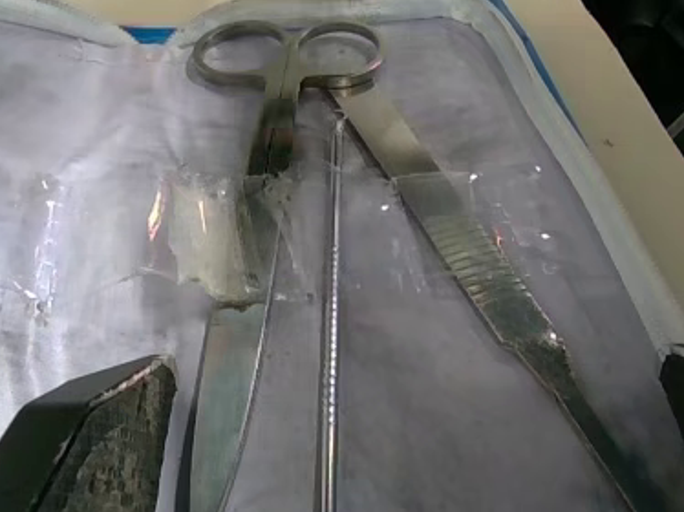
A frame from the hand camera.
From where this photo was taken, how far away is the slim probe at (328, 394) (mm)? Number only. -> 106
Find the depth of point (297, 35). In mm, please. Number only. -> 173
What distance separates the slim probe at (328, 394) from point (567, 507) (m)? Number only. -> 0.036
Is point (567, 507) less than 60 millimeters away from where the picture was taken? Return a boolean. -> False
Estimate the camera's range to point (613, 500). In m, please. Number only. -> 0.094
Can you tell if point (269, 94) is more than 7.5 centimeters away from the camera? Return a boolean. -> True
